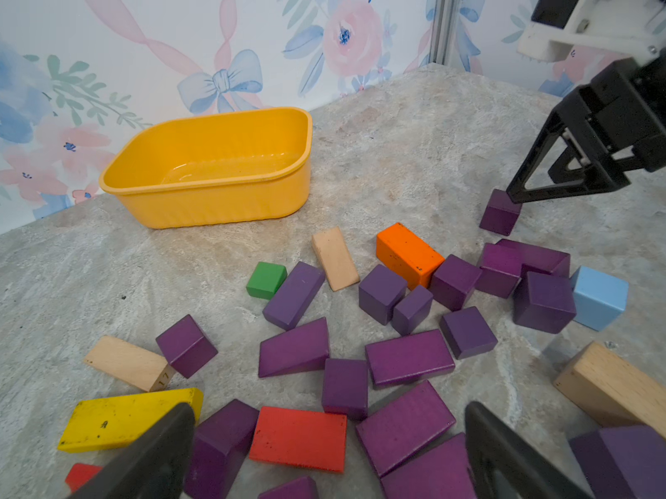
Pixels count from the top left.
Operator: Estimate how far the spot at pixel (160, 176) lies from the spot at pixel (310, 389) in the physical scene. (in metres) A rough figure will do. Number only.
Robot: 0.36
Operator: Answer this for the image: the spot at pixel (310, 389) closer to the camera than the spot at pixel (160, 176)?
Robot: Yes
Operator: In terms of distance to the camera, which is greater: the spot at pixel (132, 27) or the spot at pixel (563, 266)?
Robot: spot at pixel (132, 27)
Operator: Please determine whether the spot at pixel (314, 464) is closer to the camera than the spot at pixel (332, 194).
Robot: Yes
